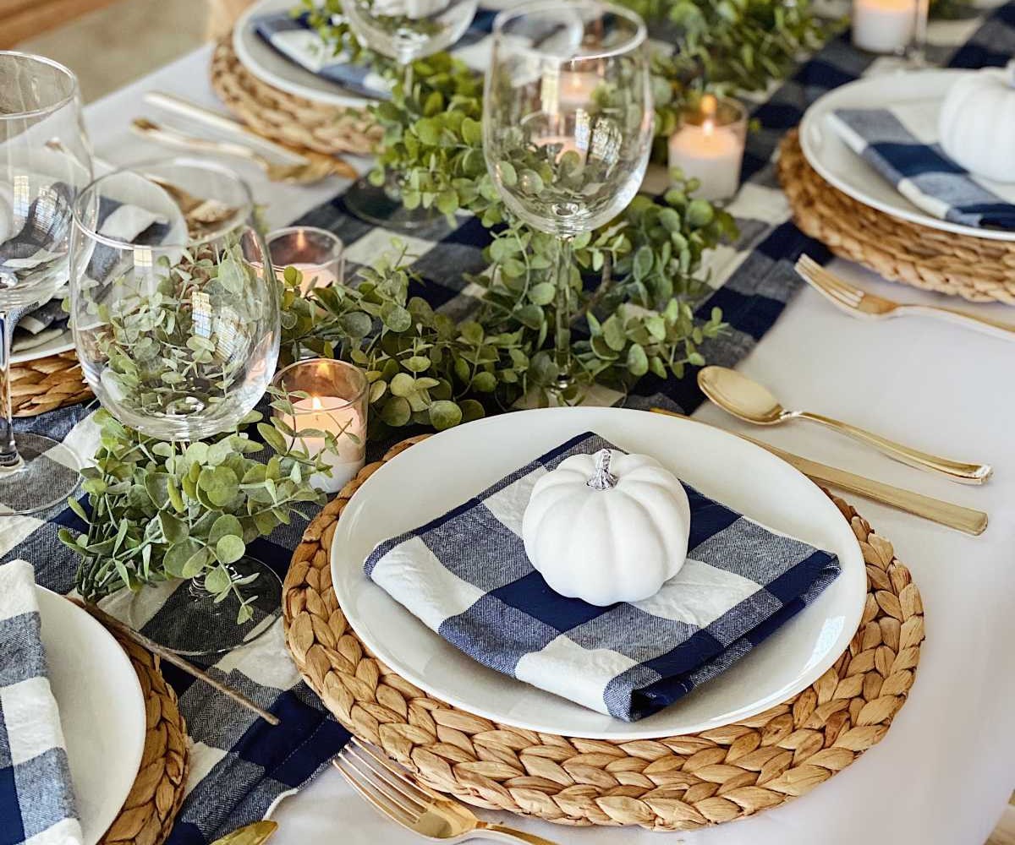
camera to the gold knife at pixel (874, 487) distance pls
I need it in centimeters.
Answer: 106.5 cm.
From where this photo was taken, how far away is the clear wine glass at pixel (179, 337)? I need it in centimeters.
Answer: 91.8 cm.
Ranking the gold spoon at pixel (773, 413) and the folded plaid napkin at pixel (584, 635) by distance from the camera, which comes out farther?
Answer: The gold spoon.
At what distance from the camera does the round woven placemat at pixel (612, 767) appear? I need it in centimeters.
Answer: 86.7 cm.
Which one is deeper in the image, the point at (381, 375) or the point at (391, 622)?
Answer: The point at (381, 375).
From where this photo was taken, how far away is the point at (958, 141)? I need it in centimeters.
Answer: 129.7 cm.
